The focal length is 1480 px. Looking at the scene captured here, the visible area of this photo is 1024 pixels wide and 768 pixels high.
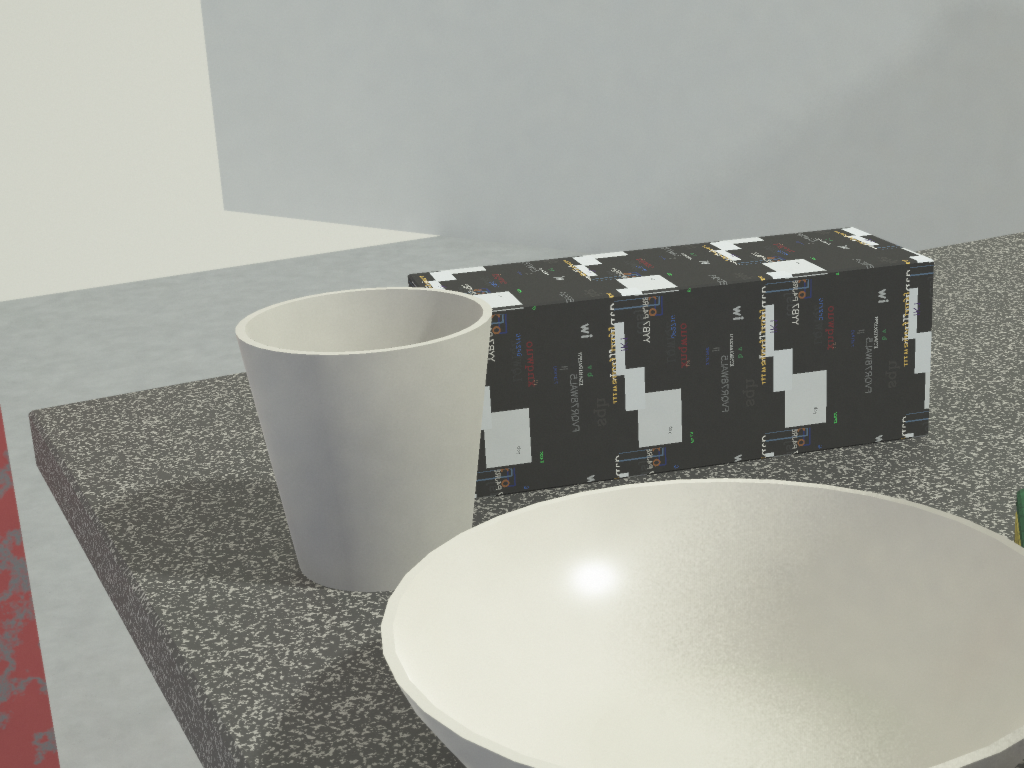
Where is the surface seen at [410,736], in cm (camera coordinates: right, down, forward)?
(-2.7, 9.5, 40.1)

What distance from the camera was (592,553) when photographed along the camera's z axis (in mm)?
440

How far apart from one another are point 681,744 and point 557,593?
2.56 inches

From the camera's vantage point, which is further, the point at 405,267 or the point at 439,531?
the point at 405,267

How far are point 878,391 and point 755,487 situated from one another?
0.16 meters

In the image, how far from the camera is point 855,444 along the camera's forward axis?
1.951 feet

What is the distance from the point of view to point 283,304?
51.6 cm

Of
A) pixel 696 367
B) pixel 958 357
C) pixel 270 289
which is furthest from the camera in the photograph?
pixel 270 289

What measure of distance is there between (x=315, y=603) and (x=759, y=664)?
0.15 metres

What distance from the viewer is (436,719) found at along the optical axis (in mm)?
324

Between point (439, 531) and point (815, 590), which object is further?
point (439, 531)

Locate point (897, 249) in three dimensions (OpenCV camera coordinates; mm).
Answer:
(156, -54, 598)

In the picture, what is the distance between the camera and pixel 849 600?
425 millimetres

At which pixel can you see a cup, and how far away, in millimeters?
[370,424], 462 millimeters

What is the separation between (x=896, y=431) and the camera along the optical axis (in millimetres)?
597

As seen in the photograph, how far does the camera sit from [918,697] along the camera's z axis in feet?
1.28

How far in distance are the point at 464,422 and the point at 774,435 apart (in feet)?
0.52

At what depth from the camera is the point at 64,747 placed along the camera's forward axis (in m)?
2.04
